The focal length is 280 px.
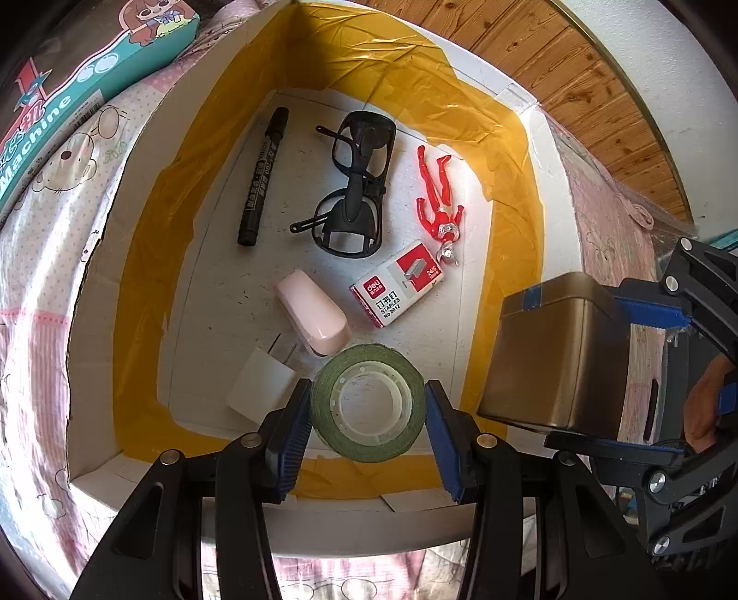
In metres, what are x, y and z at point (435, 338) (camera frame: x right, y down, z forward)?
(0.055, 0.021, 0.229)

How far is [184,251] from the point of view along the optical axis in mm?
146

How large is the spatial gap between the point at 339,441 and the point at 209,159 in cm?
17.5

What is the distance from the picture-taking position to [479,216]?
245 millimetres

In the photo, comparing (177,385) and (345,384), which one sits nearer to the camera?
(345,384)

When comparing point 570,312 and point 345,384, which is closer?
point 570,312

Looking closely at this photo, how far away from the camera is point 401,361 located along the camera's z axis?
11.5cm

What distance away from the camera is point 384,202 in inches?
9.01

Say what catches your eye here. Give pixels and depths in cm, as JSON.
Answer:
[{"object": "white block", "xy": [260, 385], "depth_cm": 16.0}, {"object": "green tape roll", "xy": [366, 403], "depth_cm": 10.8}, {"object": "box", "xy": [556, 193], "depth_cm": 15.2}, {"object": "pink stapler", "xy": [312, 318], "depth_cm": 15.7}, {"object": "marker", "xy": [263, 175], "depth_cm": 18.3}]

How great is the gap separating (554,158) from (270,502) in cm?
25.0

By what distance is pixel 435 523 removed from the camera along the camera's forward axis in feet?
0.292

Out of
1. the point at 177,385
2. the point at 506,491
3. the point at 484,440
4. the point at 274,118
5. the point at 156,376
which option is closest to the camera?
the point at 506,491

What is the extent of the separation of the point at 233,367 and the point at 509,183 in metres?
0.260

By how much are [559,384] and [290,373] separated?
0.145m

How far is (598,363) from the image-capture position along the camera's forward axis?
0.066 metres

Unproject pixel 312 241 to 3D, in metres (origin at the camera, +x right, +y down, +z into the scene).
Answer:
(-0.042, -0.053, 0.203)

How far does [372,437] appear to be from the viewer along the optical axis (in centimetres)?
10.3

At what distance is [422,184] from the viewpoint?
0.247m
